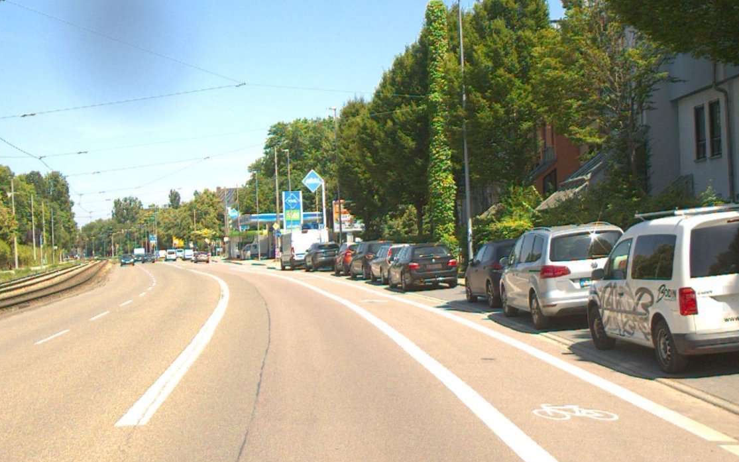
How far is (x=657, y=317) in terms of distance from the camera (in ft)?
44.3

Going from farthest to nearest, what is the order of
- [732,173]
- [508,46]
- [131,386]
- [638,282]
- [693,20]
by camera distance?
[508,46], [732,173], [693,20], [638,282], [131,386]

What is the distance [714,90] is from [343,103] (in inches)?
1723

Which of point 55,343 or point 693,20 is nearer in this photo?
point 55,343

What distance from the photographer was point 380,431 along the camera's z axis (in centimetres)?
903

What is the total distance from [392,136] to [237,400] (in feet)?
133

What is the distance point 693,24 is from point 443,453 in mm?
15563

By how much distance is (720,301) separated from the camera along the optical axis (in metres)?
12.5

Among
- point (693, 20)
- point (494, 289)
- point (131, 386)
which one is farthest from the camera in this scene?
point (494, 289)

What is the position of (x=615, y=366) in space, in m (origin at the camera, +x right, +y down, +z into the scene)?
(3.19, 1.68, 14.08)

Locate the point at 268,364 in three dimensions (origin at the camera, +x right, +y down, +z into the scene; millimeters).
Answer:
(-1293, 1639, 13684)

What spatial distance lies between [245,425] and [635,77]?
70.7ft

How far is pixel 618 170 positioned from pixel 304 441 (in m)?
26.2

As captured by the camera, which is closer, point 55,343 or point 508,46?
point 55,343

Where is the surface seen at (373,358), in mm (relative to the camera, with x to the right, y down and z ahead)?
(51, 1653, 14539)

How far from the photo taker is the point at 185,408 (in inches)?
403

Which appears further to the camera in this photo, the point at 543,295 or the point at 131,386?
the point at 543,295

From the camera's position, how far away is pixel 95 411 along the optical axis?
10.3m

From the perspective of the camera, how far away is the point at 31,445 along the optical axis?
868 centimetres

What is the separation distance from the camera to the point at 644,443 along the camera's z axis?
8864 millimetres

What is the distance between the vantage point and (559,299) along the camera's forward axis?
60.8ft

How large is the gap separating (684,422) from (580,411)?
953 millimetres

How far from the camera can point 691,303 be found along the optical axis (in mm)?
12590
